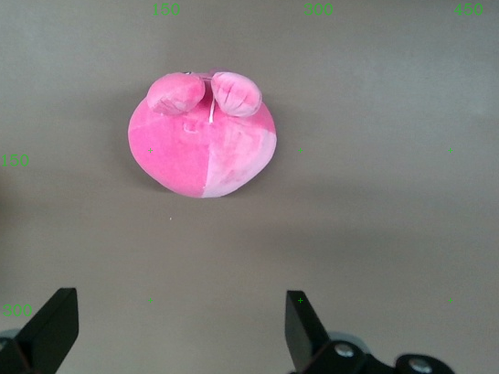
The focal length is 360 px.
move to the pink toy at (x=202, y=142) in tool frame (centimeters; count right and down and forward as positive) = +0.6, -6.5, +22.6
